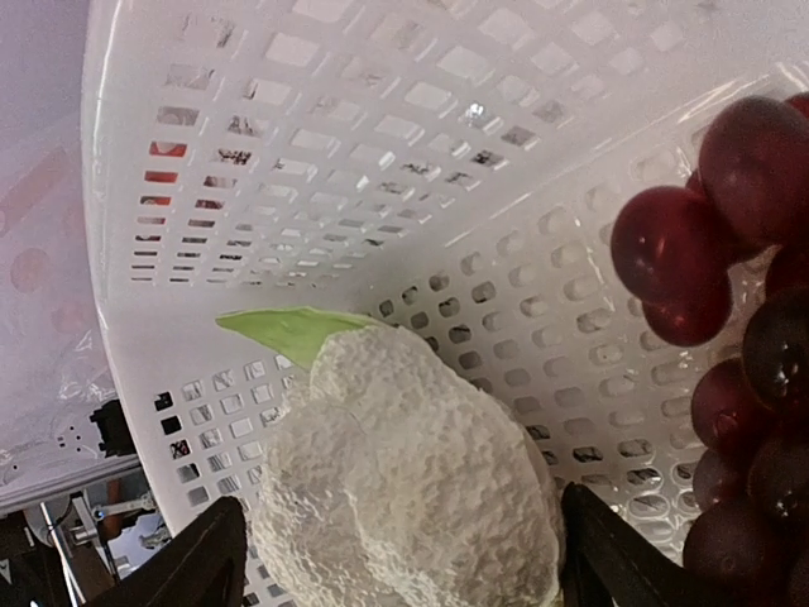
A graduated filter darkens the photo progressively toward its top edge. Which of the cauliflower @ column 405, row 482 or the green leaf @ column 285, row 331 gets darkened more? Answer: the green leaf
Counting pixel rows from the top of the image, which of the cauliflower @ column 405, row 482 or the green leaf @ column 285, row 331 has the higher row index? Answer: the cauliflower
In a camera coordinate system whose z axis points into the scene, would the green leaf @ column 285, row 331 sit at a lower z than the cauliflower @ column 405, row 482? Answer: no
